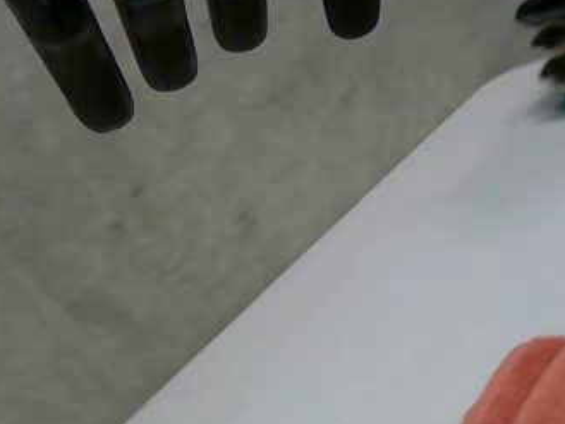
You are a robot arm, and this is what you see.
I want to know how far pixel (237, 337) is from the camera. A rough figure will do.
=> 68 centimeters.
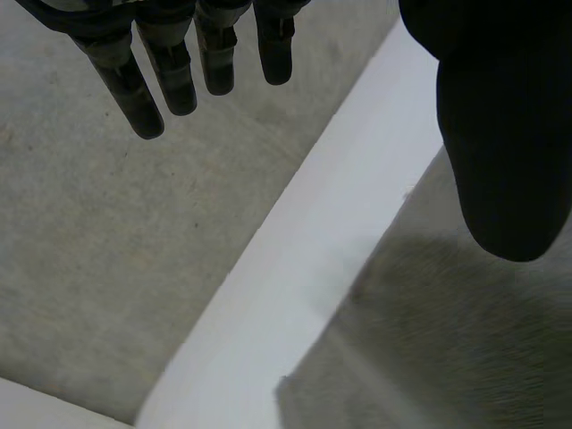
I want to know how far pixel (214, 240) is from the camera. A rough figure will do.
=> 64 centimeters.
